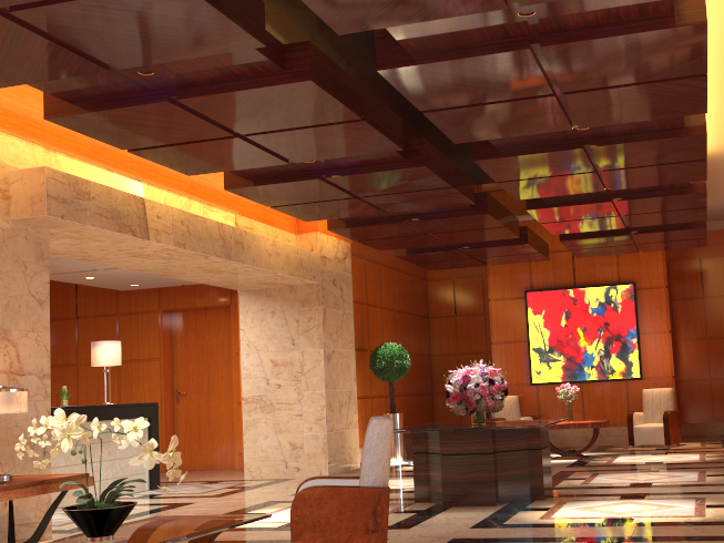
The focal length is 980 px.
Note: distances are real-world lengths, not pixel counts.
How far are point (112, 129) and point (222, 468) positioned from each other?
9441 millimetres

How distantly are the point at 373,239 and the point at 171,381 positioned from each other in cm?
487

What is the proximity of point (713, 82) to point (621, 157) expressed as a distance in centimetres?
159

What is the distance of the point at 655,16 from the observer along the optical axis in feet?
20.0

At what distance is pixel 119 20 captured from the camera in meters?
5.70

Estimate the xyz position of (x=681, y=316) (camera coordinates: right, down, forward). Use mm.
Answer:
(6297, 885, 19027)

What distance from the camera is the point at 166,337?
1663cm

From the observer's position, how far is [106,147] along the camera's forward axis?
10001 mm

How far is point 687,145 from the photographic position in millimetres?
9103

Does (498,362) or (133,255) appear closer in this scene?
(133,255)

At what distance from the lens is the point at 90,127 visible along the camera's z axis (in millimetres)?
7838

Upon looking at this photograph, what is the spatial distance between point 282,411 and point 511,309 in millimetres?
5592

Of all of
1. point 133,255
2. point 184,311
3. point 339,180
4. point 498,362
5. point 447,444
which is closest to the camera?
point 447,444

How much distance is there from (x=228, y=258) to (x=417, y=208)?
2.29m

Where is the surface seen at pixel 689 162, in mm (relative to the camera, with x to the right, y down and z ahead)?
(3317, -1109, 9801)

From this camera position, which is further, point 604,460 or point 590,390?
point 590,390

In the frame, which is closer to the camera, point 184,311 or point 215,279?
point 215,279

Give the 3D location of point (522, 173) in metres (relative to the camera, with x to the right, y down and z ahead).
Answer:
(1.65, -1.01, 10.02)

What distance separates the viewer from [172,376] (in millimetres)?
16689

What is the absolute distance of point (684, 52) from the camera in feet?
21.4

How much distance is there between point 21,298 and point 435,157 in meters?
4.13

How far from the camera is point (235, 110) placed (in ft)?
24.6

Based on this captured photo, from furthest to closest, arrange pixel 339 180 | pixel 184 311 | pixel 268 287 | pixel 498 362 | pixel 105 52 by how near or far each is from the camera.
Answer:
pixel 498 362
pixel 184 311
pixel 268 287
pixel 339 180
pixel 105 52
